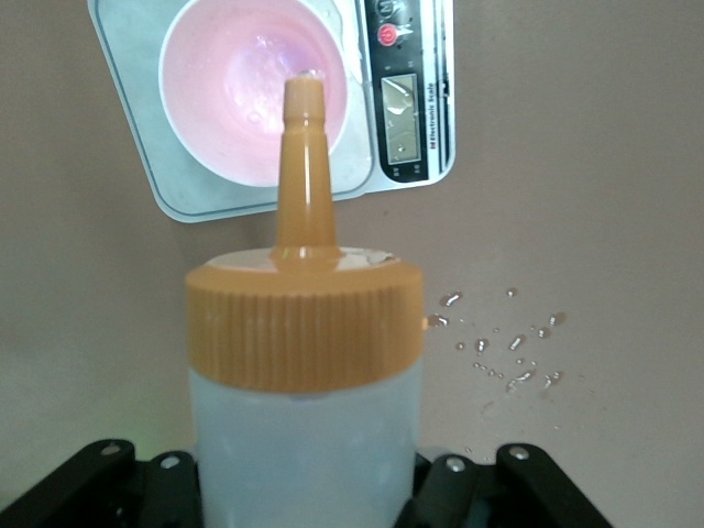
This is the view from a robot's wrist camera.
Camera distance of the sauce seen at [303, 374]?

7.3 centimetres

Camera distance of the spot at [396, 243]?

33.7 centimetres

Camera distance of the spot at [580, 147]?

31.0 centimetres

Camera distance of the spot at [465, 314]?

37.0 centimetres

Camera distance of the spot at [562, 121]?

30.0 centimetres

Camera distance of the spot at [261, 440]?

7.7 centimetres

